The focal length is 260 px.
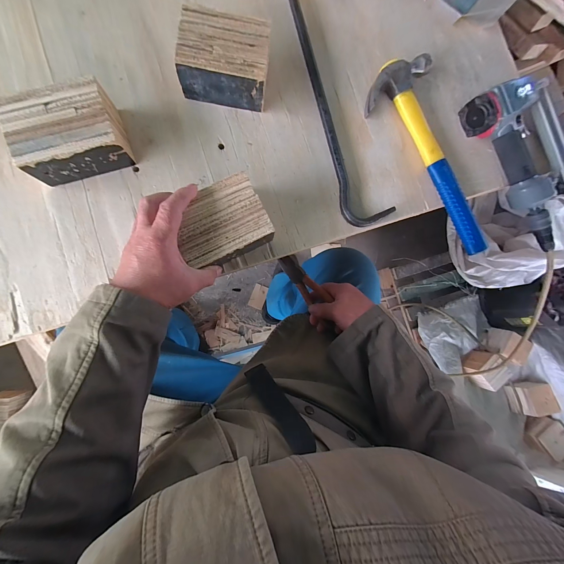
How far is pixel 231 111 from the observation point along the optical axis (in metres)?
0.41

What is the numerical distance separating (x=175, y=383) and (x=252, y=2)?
24.94 inches

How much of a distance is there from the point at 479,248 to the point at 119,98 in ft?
1.98

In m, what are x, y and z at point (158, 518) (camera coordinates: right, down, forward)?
(-0.073, 0.140, 0.155)

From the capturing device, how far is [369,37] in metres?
0.45

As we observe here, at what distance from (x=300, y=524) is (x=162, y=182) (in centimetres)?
41.8

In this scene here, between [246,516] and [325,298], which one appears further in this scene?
[325,298]

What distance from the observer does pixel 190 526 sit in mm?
150

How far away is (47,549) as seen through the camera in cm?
19.6

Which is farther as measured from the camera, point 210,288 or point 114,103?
point 210,288

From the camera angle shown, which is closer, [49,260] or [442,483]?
[442,483]

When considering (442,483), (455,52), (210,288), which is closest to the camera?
(442,483)

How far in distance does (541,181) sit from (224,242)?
50.3 centimetres

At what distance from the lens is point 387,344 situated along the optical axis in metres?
0.39

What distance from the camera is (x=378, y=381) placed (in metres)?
0.39

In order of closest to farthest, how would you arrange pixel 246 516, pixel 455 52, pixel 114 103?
pixel 246 516 < pixel 114 103 < pixel 455 52

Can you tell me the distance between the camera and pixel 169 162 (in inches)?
15.49

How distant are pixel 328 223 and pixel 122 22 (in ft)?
1.47

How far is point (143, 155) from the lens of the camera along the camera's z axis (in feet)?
1.28

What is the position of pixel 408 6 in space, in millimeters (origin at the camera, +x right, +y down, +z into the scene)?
(219, -477, 454)

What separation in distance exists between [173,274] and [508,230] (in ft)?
3.41

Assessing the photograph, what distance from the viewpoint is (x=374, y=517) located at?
0.529 ft

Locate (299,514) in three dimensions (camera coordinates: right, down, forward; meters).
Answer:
(0.011, 0.143, 0.161)
